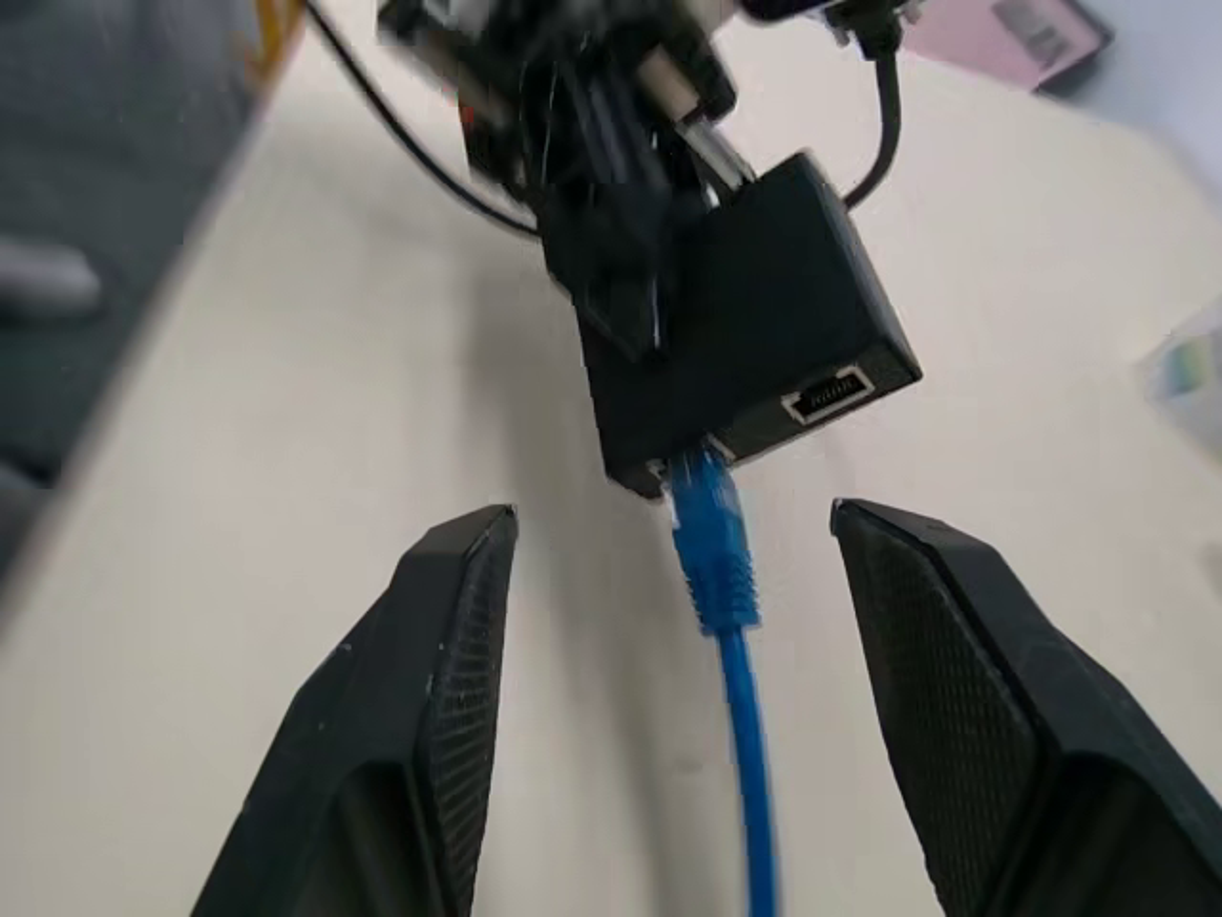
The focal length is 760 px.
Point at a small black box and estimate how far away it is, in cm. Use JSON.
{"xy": [783, 329], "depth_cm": 14.0}
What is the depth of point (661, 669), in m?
0.213
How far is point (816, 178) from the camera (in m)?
0.147
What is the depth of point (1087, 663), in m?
0.064
